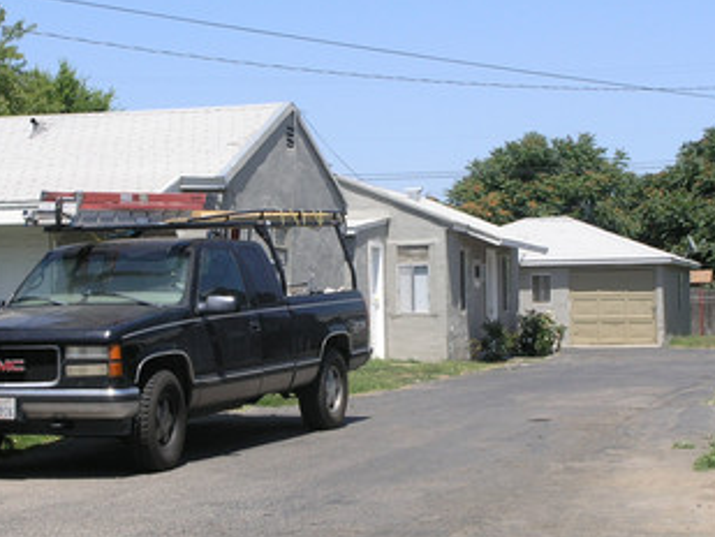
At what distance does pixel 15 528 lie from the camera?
29.0 feet

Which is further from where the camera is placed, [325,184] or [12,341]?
[325,184]

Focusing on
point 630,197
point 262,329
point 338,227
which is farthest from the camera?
point 630,197

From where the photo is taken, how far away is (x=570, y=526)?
345 inches

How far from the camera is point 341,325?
14.5m

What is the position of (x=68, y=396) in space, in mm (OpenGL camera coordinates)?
(-2222, -987, -10748)

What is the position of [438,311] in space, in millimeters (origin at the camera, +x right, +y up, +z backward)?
(1578, -834, -27205)

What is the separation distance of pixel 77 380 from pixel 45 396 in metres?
0.30

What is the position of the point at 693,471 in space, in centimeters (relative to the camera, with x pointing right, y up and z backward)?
(264, -159, -1096)

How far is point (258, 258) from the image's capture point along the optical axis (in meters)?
13.5

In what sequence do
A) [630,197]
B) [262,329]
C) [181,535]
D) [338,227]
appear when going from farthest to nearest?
[630,197], [338,227], [262,329], [181,535]

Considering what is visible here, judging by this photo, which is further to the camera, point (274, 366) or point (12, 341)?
point (274, 366)

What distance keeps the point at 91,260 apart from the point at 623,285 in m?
26.2

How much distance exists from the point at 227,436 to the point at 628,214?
40031mm

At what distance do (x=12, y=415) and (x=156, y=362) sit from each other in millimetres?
1195

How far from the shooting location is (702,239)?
50.3 meters

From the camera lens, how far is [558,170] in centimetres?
5876

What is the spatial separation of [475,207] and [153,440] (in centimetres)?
4597

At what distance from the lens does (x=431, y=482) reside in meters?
10.7

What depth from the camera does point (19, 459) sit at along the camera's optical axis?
1260 centimetres

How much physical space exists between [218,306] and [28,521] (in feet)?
10.3

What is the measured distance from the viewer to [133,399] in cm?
1085

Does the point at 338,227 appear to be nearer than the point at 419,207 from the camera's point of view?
Yes
